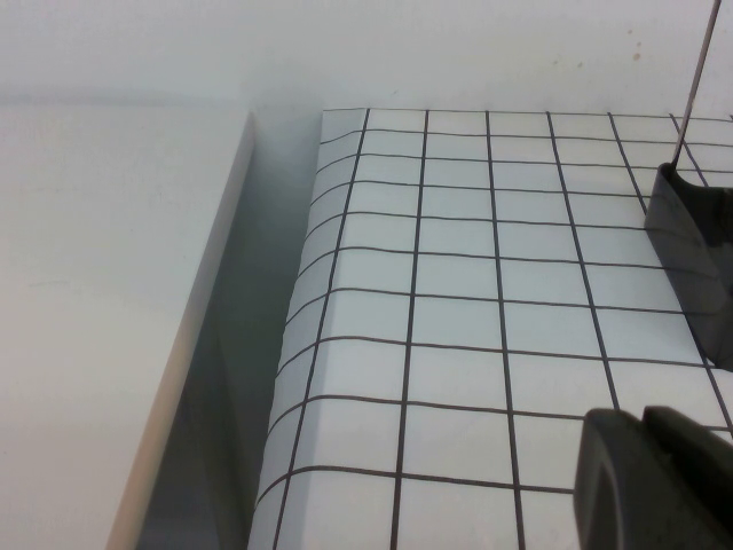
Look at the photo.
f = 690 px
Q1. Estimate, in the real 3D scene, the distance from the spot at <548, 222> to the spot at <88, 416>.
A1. Approximately 11.3 inches

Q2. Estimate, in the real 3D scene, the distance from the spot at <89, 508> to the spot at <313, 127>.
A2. Approximately 14.9 inches

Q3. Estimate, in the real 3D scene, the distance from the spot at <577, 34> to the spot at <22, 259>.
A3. Approximately 16.4 inches

